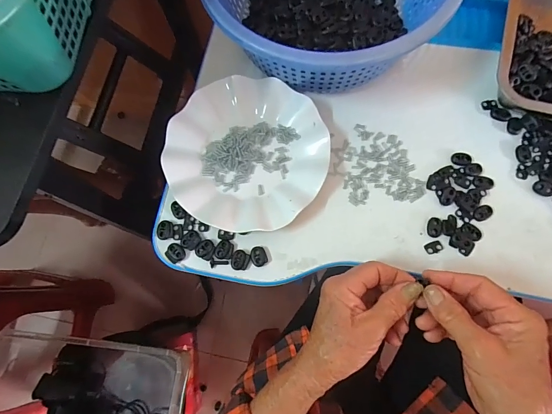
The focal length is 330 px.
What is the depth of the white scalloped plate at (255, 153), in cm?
38.0
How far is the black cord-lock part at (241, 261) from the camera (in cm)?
35.6
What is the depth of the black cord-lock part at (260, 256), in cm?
35.7
